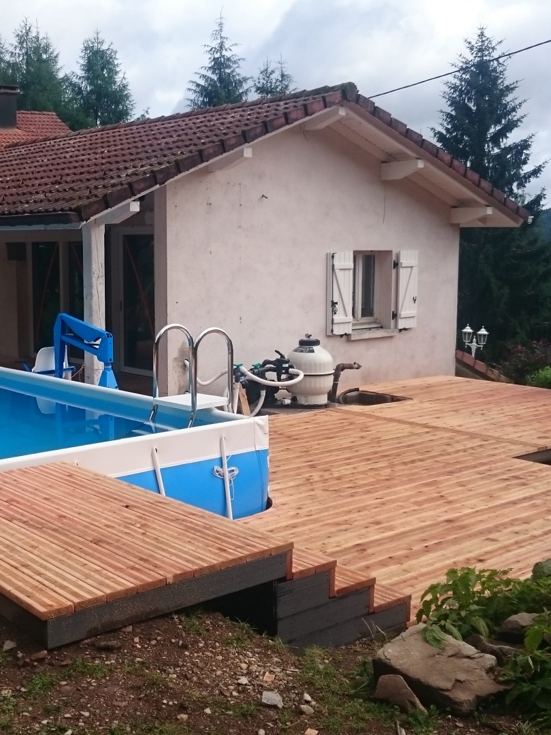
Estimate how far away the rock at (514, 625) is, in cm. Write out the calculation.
Endpoints: (496, 638), (536, 614)
Actual size: about 18.4 cm
Size in the image = sqrt((536 - 496)^2 + (638 - 614)^2) = 47 px
Focal length: about 980 px
Distance = focal length * actual size / size in the image = 980 * 18.4 / 47 = 383.7 cm
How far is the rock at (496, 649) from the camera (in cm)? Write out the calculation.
Endpoints: (464, 638), (515, 653)
Actual size: about 19.6 cm
Size in the image = sqrt((515 - 464)^2 + (653 - 638)^2) = 53 px
Distance = focal length * actual size / size in the image = 980 * 19.6 / 53 = 362.4 cm
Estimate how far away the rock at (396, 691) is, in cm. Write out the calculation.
Endpoints: (375, 688), (426, 710)
Actual size: about 19.1 cm
Size in the image = sqrt((426 - 375)^2 + (710 - 688)^2) = 56 px
Distance = focal length * actual size / size in the image = 980 * 19.1 / 56 = 334.2 cm
